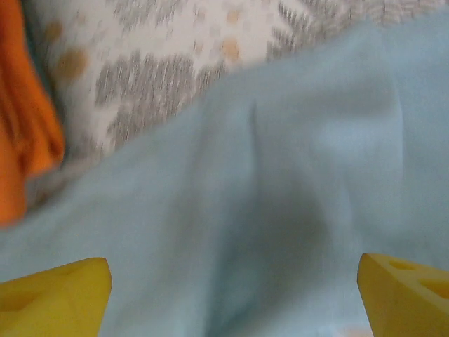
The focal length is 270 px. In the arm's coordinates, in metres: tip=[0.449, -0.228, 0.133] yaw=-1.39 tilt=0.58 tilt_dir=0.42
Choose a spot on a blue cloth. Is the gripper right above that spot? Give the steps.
Blue cloth: pixel (233, 220)
Going straight down, the gripper lands at: (254, 230)
Error right in the image ~ -0.016 m
Error up in the image ~ 0.007 m
Image right, in the arm's axes = (cos(yaw), sin(yaw)) = (cos(-1.39), sin(-1.39)) = (0.180, -0.984)
Image up, in the arm's axes = (-sin(yaw), cos(yaw)) = (0.984, 0.180)
Move = error right * image right + error up * image up = -0.016 * (0.180, -0.984) + 0.007 * (0.984, 0.180) = (0.004, 0.017) m
New position = tip + move = (0.449, -0.228) + (0.004, 0.017) = (0.453, -0.211) m
Distance to move = sqrt(0.004**2 + 0.017**2) = 0.017 m
Lined up (within 0.02 m)? 0.017 < 0.02, so yes
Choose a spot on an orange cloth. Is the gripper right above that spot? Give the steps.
Orange cloth: pixel (31, 140)
Going straight down, the gripper lands at: (254, 230)
Error right in the image ~ -0.151 m
Error up in the image ~ 0.066 m
Image right, in the arm's axes = (cos(yaw), sin(yaw)) = (cos(-1.39), sin(-1.39)) = (0.180, -0.984)
Image up, in the arm's axes = (-sin(yaw), cos(yaw)) = (0.984, 0.180)
Move = error right * image right + error up * image up = -0.151 * (0.180, -0.984) + 0.066 * (0.984, 0.180) = (0.038, 0.160) m
New position = tip + move = (0.449, -0.228) + (0.038, 0.160) = (0.487, -0.068) m
Distance to move = sqrt(0.038**2 + 0.160**2) = 0.164 m
Lined up (within 0.02 m)? 0.164 >= 0.02, so no
